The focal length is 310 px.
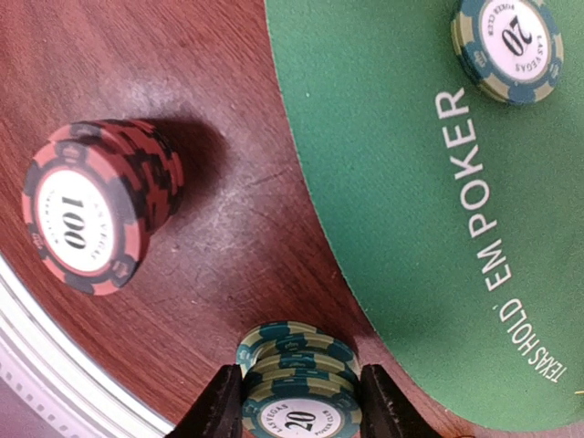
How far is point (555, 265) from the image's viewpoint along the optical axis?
3.58 inches

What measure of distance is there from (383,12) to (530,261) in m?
0.098

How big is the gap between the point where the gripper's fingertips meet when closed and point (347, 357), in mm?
18

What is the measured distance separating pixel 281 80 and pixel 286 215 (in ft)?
0.129

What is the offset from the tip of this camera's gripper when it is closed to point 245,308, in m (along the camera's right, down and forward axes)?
(-0.020, -0.023, 0.012)

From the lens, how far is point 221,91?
8.3cm

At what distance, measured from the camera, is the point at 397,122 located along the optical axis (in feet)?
0.265

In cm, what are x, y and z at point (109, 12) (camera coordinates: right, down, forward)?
(-6.2, -6.8, 7.5)

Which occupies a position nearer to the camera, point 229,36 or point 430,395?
point 229,36

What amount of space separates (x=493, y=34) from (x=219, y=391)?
0.125 m

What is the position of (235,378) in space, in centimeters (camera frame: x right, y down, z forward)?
(-1.8, 4.7, 8.1)

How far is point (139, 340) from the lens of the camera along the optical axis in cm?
11.3

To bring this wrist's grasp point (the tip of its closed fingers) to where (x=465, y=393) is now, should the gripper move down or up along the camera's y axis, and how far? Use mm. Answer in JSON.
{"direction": "down", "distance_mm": 27}

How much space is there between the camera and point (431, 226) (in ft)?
0.293

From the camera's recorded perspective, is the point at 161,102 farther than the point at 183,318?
No

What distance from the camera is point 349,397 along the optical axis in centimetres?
7.7

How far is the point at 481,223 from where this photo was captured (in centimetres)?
8.8

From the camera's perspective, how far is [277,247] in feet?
0.315

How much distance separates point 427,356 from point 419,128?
84mm

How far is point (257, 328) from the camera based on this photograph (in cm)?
10.4

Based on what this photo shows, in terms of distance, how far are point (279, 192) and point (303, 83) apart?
0.032 meters

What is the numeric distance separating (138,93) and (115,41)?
0.022 m

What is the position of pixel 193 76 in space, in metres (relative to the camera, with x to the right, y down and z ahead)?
(-0.030, -0.041, 0.081)

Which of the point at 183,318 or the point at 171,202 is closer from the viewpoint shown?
the point at 171,202

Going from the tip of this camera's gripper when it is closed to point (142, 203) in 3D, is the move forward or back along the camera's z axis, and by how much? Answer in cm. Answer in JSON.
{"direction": "back", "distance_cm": 2.9}
